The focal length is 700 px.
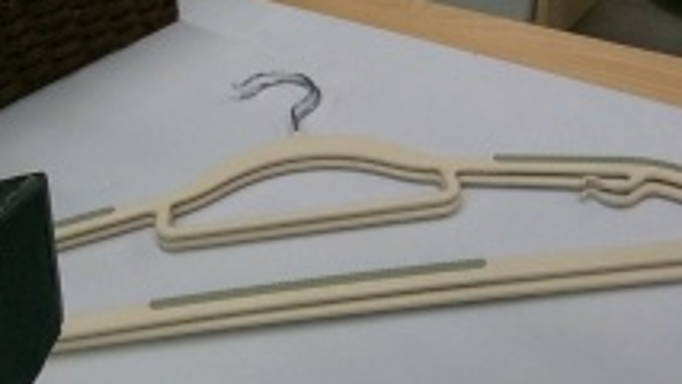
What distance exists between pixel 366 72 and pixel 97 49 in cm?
20.0

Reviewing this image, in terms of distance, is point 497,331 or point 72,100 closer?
point 497,331

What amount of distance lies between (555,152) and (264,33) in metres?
0.245

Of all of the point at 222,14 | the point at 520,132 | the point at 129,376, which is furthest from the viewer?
the point at 222,14

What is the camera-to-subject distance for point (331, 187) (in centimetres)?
37.7

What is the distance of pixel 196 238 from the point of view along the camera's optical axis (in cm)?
34.7

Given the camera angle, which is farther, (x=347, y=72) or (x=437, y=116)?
(x=347, y=72)

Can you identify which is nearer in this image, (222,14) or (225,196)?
(225,196)

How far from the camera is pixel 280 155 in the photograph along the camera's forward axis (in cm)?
39.2

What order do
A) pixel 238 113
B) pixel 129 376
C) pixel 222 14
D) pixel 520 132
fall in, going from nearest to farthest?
pixel 129 376, pixel 520 132, pixel 238 113, pixel 222 14

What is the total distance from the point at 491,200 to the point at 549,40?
21.8cm

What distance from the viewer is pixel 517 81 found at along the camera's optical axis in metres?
0.444

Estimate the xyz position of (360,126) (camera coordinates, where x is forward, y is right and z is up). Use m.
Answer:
(0.419, 0.011, 0.040)

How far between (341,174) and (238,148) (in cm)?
6.7

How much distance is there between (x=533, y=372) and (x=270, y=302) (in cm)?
11.1

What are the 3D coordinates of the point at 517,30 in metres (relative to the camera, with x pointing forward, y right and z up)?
(0.540, 0.136, 0.126)

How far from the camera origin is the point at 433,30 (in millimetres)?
550

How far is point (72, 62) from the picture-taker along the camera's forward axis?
0.487 metres

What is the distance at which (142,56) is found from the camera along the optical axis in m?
0.510

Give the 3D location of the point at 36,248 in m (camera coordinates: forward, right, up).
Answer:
(0.085, -0.038, -0.007)

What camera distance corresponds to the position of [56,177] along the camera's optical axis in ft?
1.309

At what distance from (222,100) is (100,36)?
12.1cm

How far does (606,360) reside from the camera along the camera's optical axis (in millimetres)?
281
